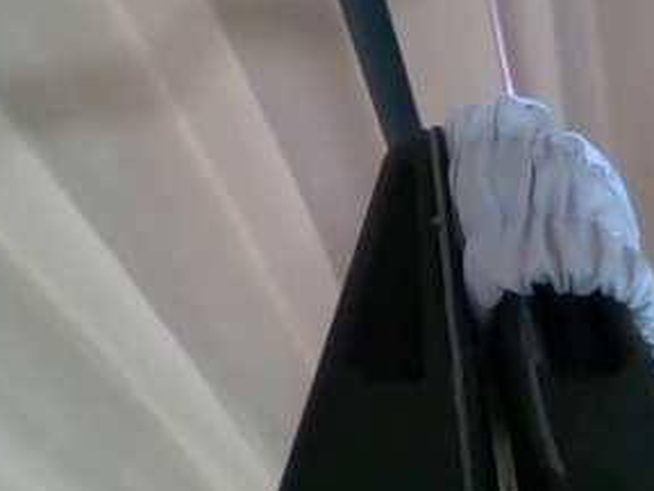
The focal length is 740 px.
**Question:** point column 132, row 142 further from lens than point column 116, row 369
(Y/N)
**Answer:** N

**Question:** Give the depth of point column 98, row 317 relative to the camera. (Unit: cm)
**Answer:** Seen from the camera, point column 98, row 317 lies at a depth of 73.0 centimetres.

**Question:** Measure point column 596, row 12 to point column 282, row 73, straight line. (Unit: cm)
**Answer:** The direct distance between point column 596, row 12 and point column 282, row 73 works out to 27.5 centimetres.

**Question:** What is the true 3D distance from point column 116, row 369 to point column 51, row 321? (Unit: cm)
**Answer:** As the crow flies, point column 116, row 369 to point column 51, row 321 is 9.9 centimetres.

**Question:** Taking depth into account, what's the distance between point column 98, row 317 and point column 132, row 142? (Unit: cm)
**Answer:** The straight-line distance between point column 98, row 317 and point column 132, row 142 is 19.8 centimetres.

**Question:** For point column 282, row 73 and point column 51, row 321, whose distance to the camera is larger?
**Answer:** As for point column 282, row 73 and point column 51, row 321, the farther away is point column 51, row 321.

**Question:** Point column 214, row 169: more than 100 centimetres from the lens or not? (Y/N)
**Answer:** N

